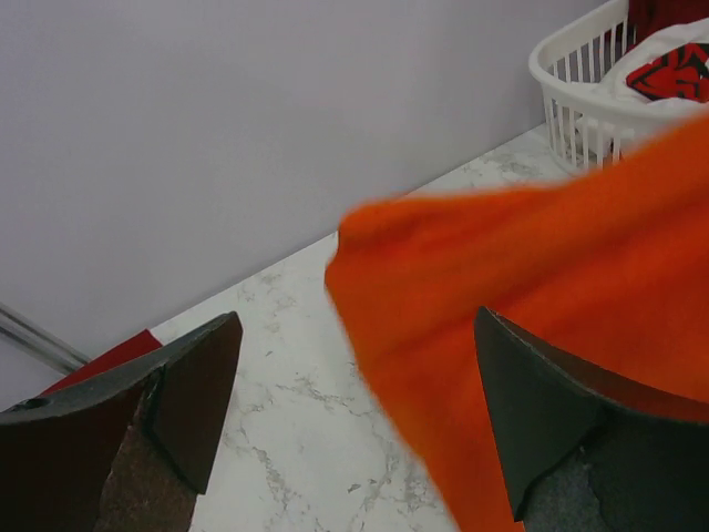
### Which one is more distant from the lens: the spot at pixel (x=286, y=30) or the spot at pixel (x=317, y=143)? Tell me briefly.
My answer is the spot at pixel (x=317, y=143).

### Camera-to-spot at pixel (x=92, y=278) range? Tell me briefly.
Roughly 65 cm from the viewpoint.

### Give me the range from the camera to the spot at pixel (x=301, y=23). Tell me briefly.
Around 52 cm.

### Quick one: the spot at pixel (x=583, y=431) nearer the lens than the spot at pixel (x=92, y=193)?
Yes.

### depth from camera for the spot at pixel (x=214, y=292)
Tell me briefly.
About 74 cm.

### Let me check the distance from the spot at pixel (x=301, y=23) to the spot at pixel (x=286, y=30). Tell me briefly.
2 cm

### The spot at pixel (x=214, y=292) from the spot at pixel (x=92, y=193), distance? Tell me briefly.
It comes to 24 cm.

